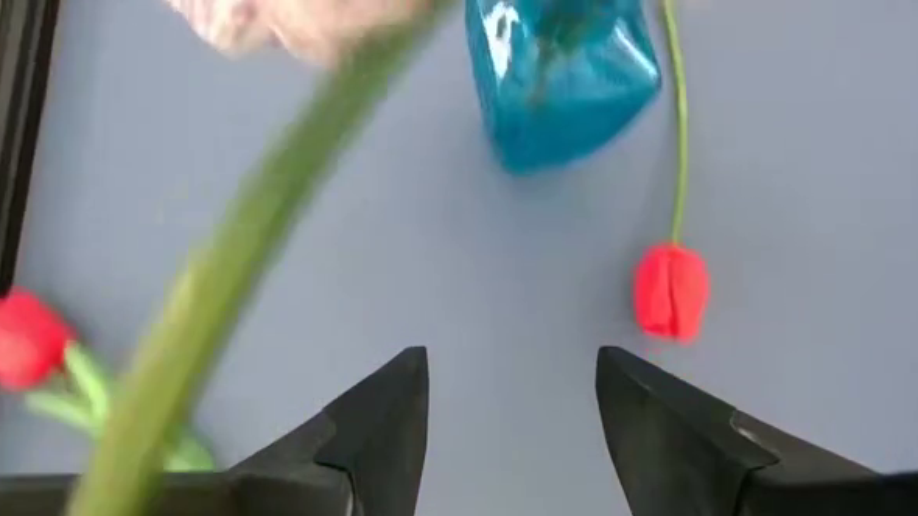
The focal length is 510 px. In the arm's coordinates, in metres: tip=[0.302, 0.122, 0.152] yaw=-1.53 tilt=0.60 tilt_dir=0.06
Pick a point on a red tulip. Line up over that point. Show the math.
Red tulip: pixel (671, 291)
Spot straight below the gripper: (491, 396)
Offset right in the image ≈ 0.089 m
Offset up in the image ≈ 0.049 m
Image right, in the arm's axes = (cos(yaw), sin(yaw)) = (cos(-1.53), sin(-1.53)) = (0.041, -0.999)
Image up, in the arm's axes = (-sin(yaw), cos(yaw)) = (0.999, 0.041)
Move = offset right · image right + offset up · image up = 0.089 · (0.041, -0.999) + 0.049 · (0.999, 0.041) = (0.053, -0.087) m
Goal = tip + move = (0.302, 0.122) + (0.053, -0.087) = (0.355, 0.035) m
Length of the move = √(0.053² + (-0.087)²) = 0.102 m
Lined up before the move (within 0.02 m)? 0.102 ≥ 0.02, so no
